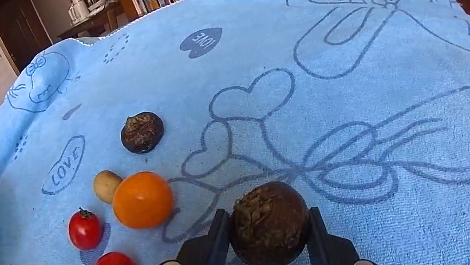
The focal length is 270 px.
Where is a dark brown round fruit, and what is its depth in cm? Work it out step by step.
Pixel: (268, 221)
Edges: (231, 224), (306, 226)
Size in pixels = sqrt((306 - 231)^2 + (226 - 224)^2) = 75 px
True size: about 3.1 cm
Distance = focal length * true size / size in pixels = 270 * 3.1 / 75 = 11.2 cm
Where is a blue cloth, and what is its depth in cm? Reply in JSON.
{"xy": [357, 88], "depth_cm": 20.6}
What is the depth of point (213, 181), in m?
0.18
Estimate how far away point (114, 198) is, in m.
0.16
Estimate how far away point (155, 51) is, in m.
0.37
